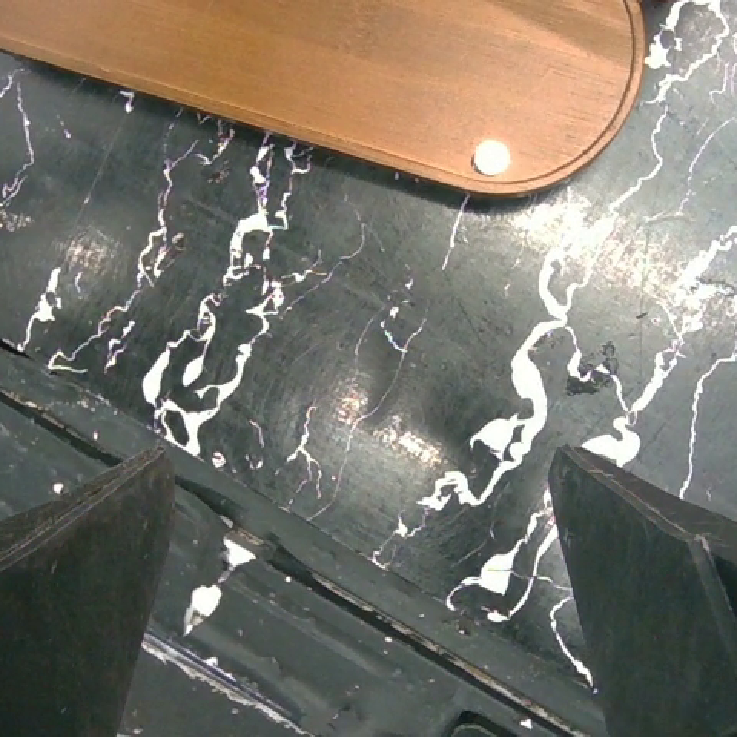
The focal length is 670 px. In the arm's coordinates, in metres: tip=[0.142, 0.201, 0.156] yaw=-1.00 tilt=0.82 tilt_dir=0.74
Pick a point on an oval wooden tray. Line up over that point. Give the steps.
Oval wooden tray: pixel (392, 80)
Going straight down, the gripper lands at: (409, 391)
Error right in the image ≈ -0.002 m
Error up in the image ≈ 0.123 m
Image right, in the arm's axes = (cos(yaw), sin(yaw)) = (cos(-1.00), sin(-1.00)) = (0.540, -0.841)
Image up, in the arm's axes = (-sin(yaw), cos(yaw)) = (0.841, 0.540)
Move = error right * image right + error up * image up = -0.002 * (0.540, -0.841) + 0.123 * (0.841, 0.540) = (0.102, 0.068) m
Goal = tip + move = (0.142, 0.201) + (0.102, 0.068) = (0.244, 0.269) m
Length of the move = sqrt(0.102^2 + 0.068^2) = 0.123 m
Lined up before the move (within 0.02 m)? 0.123 >= 0.02, so no
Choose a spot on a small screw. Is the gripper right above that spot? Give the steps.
Small screw: pixel (492, 160)
Going straight down, the gripper lands at: (409, 391)
Error right in the image ≈ 0.035 m
Error up in the image ≈ 0.090 m
Image right, in the arm's axes = (cos(yaw), sin(yaw)) = (cos(-1.00), sin(-1.00)) = (0.540, -0.841)
Image up, in the arm's axes = (-sin(yaw), cos(yaw)) = (0.841, 0.540)
Move = error right * image right + error up * image up = 0.035 * (0.540, -0.841) + 0.090 * (0.841, 0.540) = (0.095, 0.019) m
Goal = tip + move = (0.142, 0.201) + (0.095, 0.019) = (0.237, 0.220) m
Length of the move = sqrt(0.095^2 + 0.019^2) = 0.097 m
Lined up (within 0.02 m)? 0.097 >= 0.02, so no
